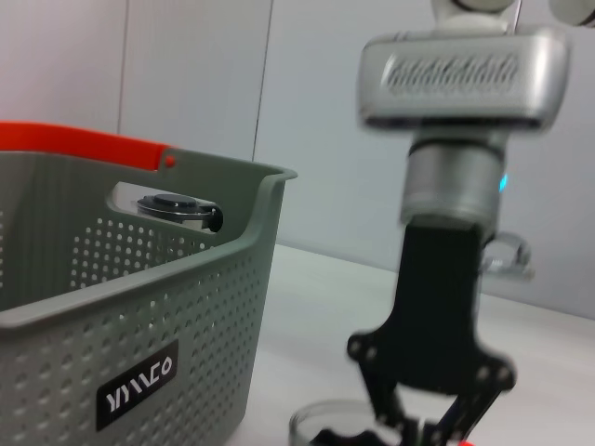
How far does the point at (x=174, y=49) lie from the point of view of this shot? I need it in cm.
~70.6 cm
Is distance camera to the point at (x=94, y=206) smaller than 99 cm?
yes
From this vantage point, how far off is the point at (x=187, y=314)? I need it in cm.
~29.0 cm
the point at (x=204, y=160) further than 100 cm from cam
no
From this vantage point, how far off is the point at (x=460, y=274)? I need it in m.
~0.321 m
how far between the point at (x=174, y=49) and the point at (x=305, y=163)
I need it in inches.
~12.7 in
